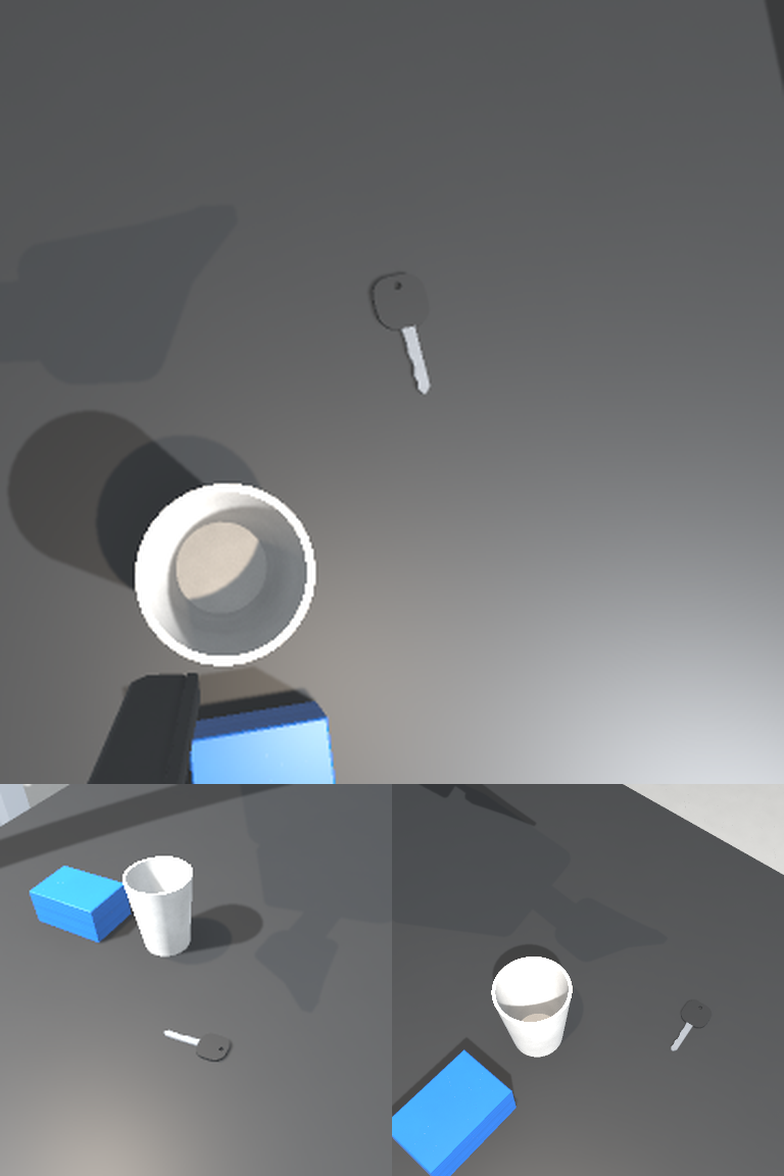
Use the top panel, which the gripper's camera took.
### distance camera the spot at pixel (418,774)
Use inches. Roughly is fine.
17 in.

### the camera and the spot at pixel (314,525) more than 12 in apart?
Yes.

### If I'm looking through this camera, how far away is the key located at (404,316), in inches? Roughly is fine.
19 in.

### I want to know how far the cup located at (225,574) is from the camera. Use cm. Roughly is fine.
44 cm.

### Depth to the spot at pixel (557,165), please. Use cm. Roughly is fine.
51 cm.

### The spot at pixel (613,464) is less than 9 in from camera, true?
No.

